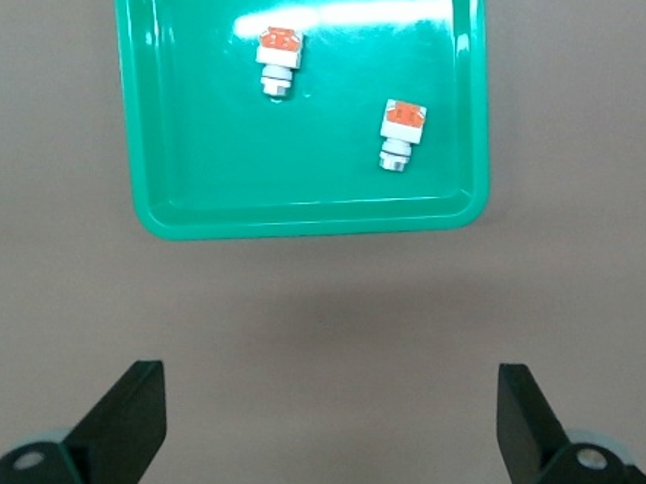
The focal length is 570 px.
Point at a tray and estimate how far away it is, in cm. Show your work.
Location: (234, 162)
Endpoints: (124, 97), (485, 80)
Apparent size = √((485 − 124)² + (97 − 80)²) = 361 px
Physical size ≈ 33.1 cm
Depth = focal length × physical size ÷ apparent size = 570 × 33.1 ÷ 361 = 52.3 cm
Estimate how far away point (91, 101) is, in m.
0.545
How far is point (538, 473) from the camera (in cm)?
11.3
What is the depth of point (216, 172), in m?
0.551
